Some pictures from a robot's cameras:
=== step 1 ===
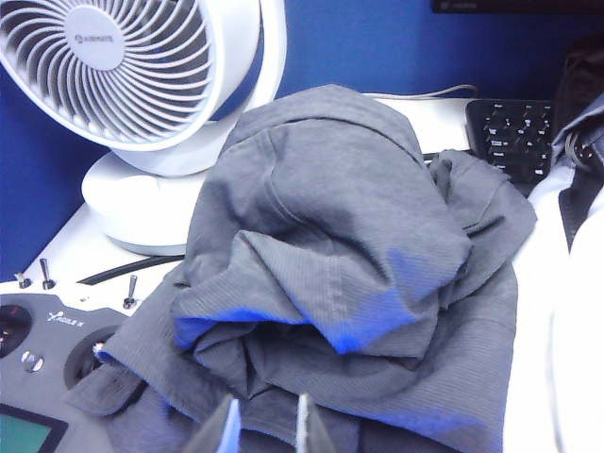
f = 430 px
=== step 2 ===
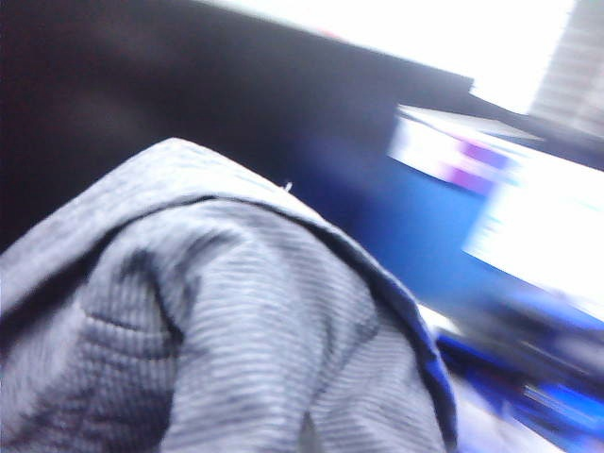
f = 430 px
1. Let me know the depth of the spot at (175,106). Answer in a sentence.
The camera is separated from the spot at (175,106) by 15.5 inches.
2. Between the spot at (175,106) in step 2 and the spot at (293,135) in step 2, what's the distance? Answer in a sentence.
A string stretched from the spot at (175,106) in step 2 to the spot at (293,135) in step 2 would measure 5.9 inches.
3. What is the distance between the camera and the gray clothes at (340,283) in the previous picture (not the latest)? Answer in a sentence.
The distance from the camera to the gray clothes at (340,283) in the previous picture (not the latest) comes out to 7.7 inches.
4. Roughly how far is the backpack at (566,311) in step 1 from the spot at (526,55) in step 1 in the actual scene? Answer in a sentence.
In the real scene, the backpack at (566,311) in step 1 and the spot at (526,55) in step 1 are separated by 16.6 inches, point to point.
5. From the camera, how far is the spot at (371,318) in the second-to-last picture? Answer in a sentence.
Judging by eye, the spot at (371,318) in the second-to-last picture is 7.6 inches from the camera.
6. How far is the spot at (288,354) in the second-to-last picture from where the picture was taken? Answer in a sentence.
The camera sees the spot at (288,354) in the second-to-last picture at a depth of 9.1 inches.
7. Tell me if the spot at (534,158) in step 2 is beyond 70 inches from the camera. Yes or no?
no
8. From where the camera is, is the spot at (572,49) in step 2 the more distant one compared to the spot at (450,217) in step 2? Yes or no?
yes
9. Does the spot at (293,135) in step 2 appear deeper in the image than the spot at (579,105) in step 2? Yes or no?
no
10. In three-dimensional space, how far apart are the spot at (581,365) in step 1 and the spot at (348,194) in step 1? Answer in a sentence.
From the spot at (581,365) in step 1 to the spot at (348,194) in step 1 it is 5.2 inches.
